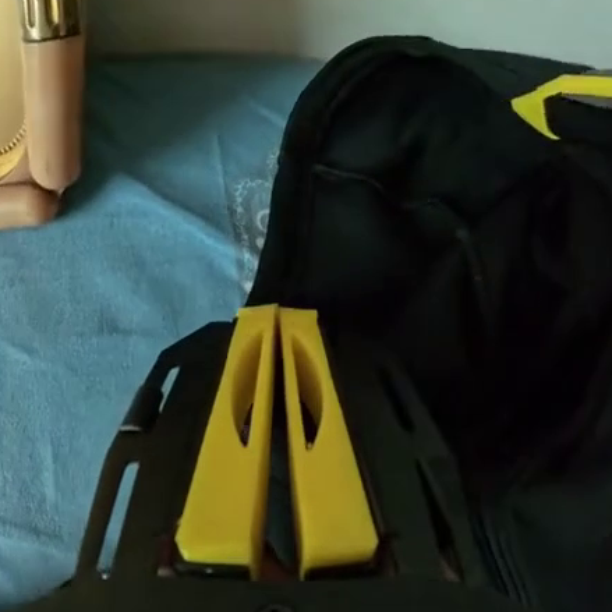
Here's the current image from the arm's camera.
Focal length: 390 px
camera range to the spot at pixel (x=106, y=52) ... 36 centimeters
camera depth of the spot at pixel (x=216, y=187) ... 32 centimeters
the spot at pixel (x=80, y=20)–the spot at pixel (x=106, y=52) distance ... 27 centimeters
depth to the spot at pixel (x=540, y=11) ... 35 centimeters
